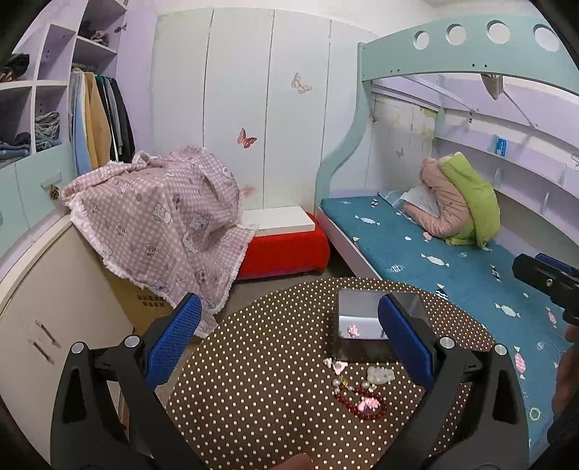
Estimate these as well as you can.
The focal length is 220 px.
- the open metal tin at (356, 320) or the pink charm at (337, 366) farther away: the open metal tin
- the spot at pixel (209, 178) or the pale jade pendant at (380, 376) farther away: the spot at pixel (209, 178)
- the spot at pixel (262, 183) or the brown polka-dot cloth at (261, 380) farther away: the spot at pixel (262, 183)
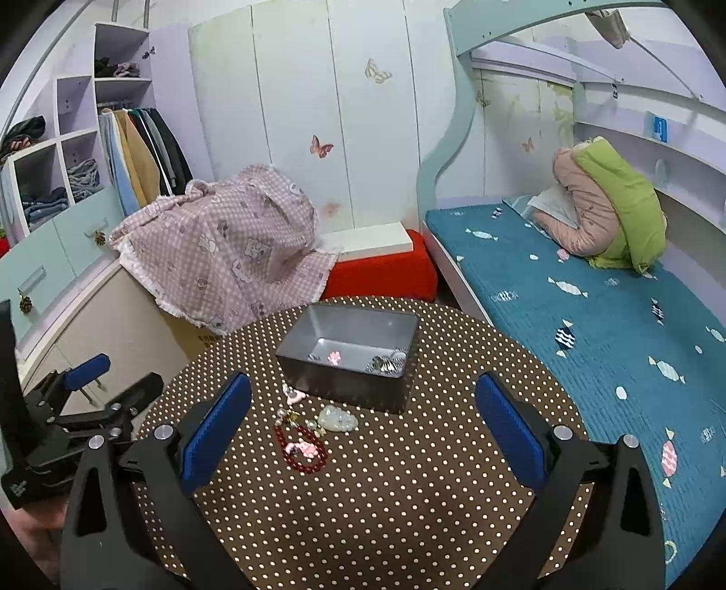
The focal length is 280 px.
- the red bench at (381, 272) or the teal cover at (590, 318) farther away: the red bench
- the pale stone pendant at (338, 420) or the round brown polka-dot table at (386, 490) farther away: the pale stone pendant
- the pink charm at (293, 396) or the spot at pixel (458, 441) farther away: the pink charm at (293, 396)
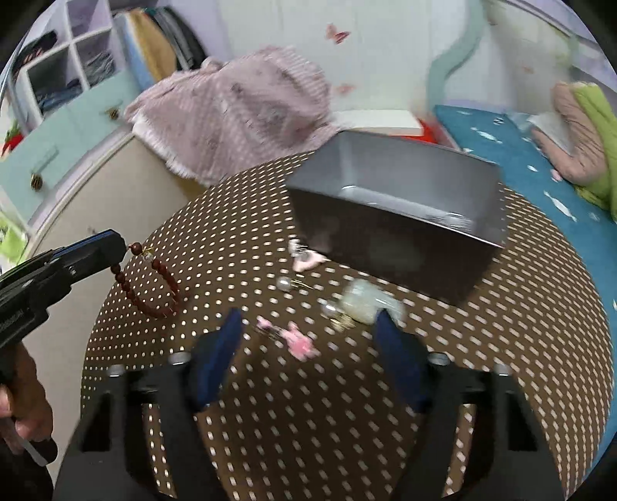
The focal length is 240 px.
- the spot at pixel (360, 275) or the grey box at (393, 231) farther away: the spot at pixel (360, 275)
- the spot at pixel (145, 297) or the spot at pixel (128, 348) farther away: the spot at pixel (145, 297)
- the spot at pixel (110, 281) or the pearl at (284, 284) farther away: the spot at pixel (110, 281)
